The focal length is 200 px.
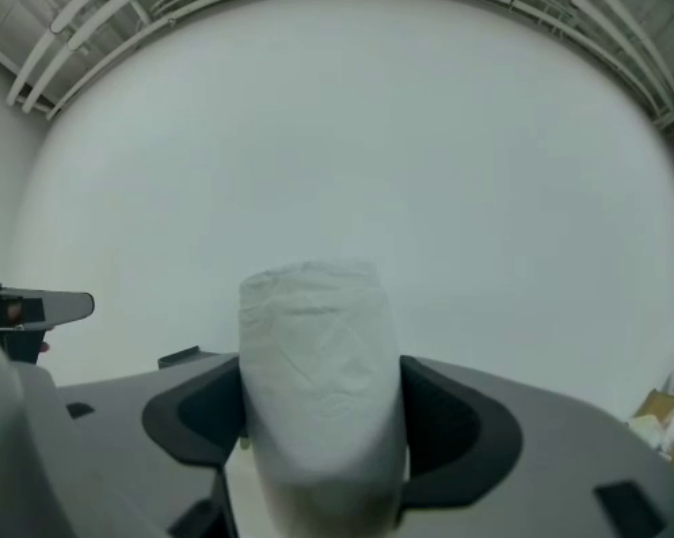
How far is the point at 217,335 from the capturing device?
11.62 inches

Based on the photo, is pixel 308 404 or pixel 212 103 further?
pixel 212 103

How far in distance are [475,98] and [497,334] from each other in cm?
52.2

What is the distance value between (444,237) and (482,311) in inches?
5.27

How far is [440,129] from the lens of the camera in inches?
13.32

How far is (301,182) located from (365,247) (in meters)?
0.16

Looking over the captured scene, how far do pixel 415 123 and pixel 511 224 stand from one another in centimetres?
26.5

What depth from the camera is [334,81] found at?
0.36 meters

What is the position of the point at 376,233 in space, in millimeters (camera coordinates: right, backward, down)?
(61, -311, -54)

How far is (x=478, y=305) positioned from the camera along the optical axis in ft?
0.97

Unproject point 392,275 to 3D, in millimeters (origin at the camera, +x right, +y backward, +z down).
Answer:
(83, -301, 11)

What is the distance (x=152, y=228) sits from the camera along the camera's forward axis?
0.32 metres

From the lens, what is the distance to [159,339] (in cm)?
29.3

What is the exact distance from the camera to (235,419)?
6.8 cm

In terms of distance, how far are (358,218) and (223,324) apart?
276 mm

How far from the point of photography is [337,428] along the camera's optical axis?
0.212ft

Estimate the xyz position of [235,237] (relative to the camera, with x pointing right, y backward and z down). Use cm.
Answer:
(-17.0, -31.6, -5.1)

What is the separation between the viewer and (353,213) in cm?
31.7

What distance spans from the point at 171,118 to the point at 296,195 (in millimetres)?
475

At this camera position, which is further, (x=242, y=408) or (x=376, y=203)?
(x=376, y=203)

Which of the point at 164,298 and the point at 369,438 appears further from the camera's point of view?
the point at 164,298
